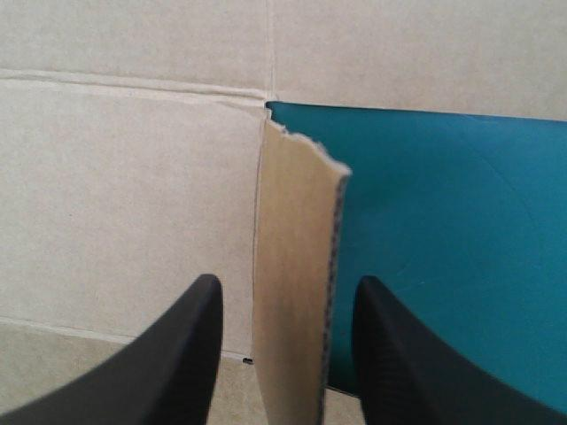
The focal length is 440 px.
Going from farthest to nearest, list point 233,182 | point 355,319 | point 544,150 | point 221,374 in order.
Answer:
point 221,374 > point 233,182 > point 544,150 > point 355,319

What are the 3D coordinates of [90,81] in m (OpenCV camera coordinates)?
(-0.071, -0.041, 0.164)

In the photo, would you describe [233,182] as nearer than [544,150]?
No

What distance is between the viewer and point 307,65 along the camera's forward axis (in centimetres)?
14.6

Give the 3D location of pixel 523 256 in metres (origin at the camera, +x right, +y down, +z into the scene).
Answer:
(0.085, 0.023, 0.156)

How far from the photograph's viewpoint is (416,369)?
0.249 ft

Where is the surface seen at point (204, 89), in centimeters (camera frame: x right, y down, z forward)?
(-2.8, -3.6, 15.5)

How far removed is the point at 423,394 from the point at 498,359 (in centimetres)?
12.4

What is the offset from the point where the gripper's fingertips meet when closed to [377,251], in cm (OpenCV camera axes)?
(3.5, -0.9, 4.3)

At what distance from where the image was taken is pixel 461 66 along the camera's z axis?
13.7 cm

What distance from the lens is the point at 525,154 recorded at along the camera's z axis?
0.14 metres

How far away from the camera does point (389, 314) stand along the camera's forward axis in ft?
0.32

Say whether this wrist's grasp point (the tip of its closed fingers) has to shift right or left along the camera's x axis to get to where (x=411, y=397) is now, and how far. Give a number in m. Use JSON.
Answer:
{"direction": "right", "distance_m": 0.020}

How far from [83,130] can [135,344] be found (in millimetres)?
114

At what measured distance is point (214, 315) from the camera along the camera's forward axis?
10.9 cm

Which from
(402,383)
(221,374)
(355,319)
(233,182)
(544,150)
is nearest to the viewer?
(402,383)

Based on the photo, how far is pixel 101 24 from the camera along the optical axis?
0.15 meters

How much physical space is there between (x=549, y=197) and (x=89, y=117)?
0.548 feet

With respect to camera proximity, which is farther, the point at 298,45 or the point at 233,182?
the point at 233,182

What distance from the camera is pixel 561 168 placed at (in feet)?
0.47

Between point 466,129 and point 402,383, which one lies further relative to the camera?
point 466,129

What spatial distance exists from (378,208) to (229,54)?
0.248 ft

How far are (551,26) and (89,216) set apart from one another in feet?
0.59

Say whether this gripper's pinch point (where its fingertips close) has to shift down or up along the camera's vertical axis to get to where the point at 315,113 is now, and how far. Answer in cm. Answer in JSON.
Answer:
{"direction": "up", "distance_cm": 5.9}

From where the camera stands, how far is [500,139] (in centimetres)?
14.3

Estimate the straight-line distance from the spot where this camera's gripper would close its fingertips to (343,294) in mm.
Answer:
57

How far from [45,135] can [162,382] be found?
139 millimetres
